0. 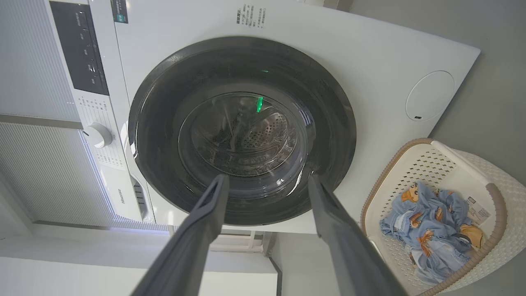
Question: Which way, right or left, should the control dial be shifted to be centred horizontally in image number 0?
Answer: Right

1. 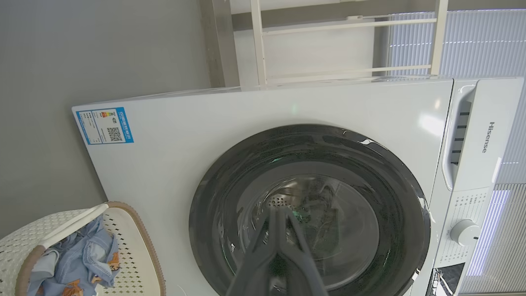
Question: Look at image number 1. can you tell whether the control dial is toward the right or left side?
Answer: Right

